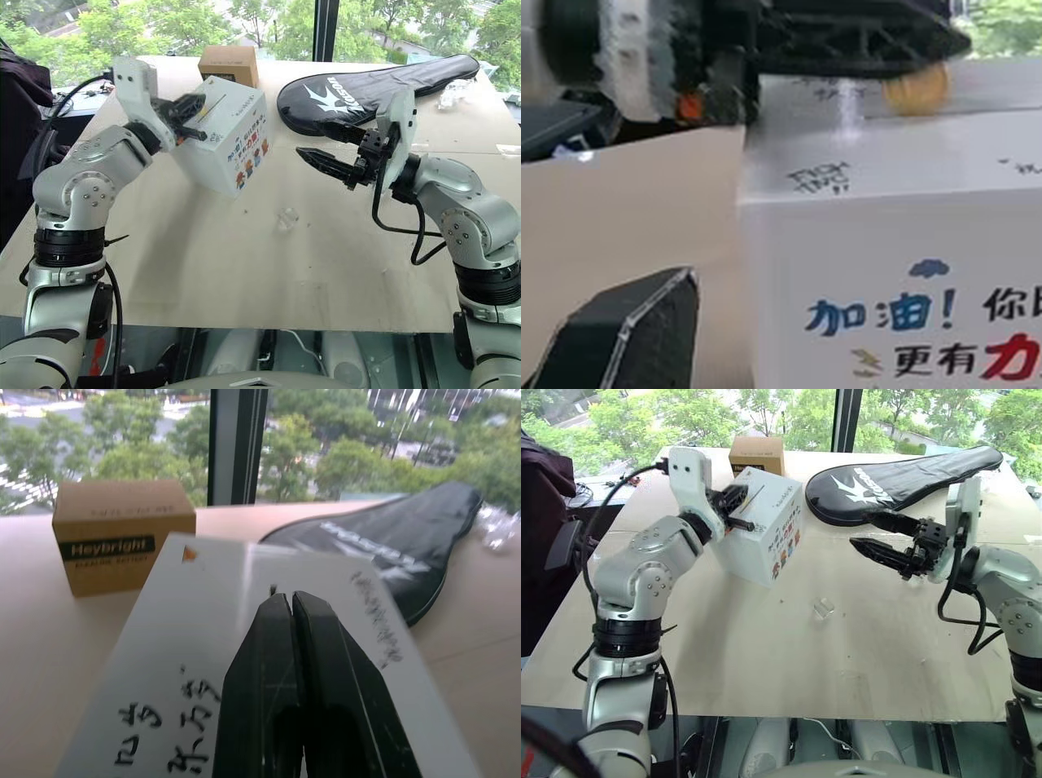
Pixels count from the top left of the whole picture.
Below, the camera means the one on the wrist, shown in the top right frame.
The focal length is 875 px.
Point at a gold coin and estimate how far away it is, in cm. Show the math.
Location: (913, 86)
Edge pixels: (889, 105), (947, 85)
Span in pixels = √((947 − 889)² + (105 − 85)²) = 61 px
Actual span ≈ 2.1 cm
Distance = focal length × actual span ÷ span in pixels = 875 × 2.1 ÷ 61 = 30.1 cm
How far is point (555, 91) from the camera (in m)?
0.298
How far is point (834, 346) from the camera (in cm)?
28.2
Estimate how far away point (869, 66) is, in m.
0.288
